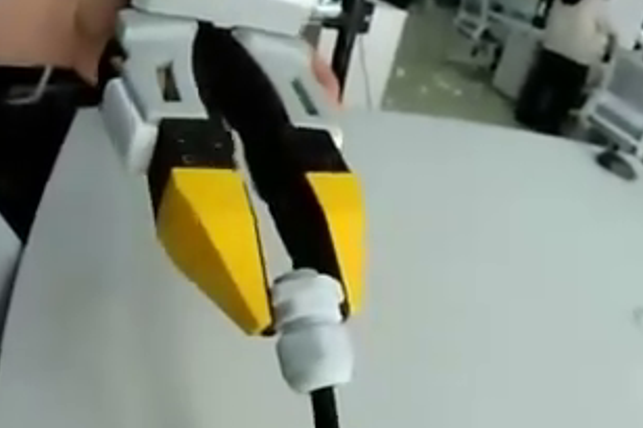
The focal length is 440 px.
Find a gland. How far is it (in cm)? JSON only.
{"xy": [310, 335], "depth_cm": 10.9}
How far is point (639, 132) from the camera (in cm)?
201.0
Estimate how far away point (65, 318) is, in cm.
27.0
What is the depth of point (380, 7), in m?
1.632
